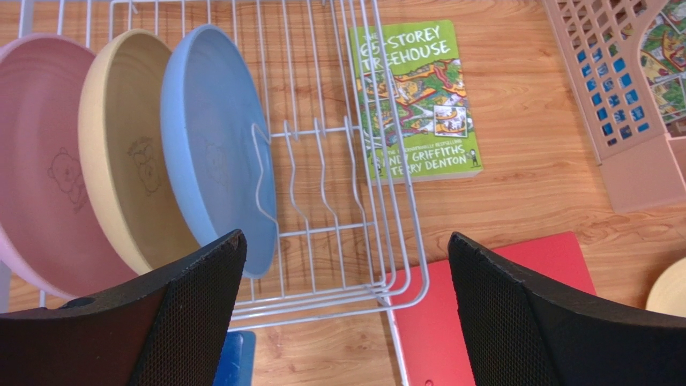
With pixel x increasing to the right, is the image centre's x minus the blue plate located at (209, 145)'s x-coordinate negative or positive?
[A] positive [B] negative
[A] positive

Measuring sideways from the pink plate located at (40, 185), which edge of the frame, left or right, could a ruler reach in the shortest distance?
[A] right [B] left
[B] left

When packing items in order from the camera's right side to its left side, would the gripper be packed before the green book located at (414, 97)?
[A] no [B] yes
[A] no

